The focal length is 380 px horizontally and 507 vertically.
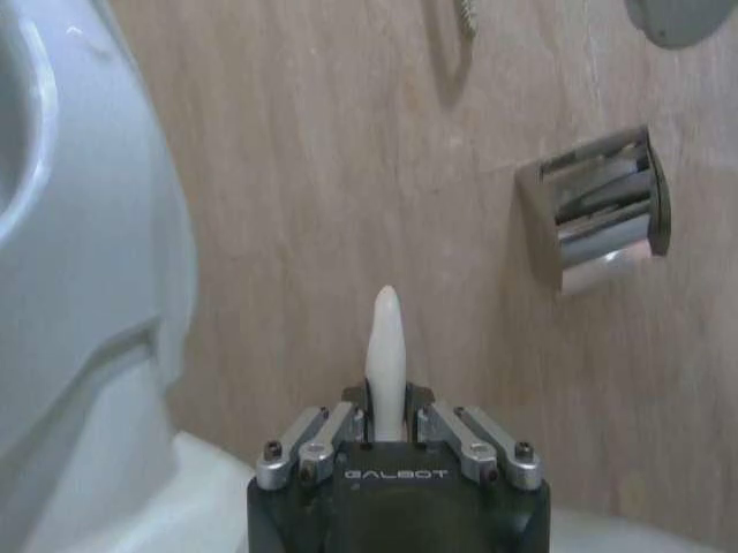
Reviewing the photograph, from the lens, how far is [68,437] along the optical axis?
21.0 centimetres

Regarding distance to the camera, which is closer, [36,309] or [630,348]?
[36,309]

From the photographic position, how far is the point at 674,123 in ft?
1.709

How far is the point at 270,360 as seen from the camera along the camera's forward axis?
0.577m

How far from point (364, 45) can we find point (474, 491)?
0.522 m

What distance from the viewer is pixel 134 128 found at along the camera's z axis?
0.247 metres

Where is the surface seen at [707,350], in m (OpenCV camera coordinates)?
(0.478, 0.075, 0.538)

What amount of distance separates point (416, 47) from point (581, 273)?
0.320 metres

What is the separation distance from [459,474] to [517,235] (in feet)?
1.535

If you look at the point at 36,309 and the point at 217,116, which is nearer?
the point at 36,309

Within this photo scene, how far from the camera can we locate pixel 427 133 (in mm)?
541

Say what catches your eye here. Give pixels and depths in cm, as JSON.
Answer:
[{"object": "chrome paper holder", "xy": [600, 207], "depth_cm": 45.5}]

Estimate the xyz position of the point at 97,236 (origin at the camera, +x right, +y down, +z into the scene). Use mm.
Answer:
(-158, -19, 214)

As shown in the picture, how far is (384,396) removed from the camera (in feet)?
0.596

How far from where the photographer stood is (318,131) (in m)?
0.549

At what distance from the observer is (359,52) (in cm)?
54.0

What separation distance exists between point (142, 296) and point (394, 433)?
0.185 metres

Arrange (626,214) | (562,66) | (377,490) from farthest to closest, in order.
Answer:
(562,66) > (626,214) > (377,490)
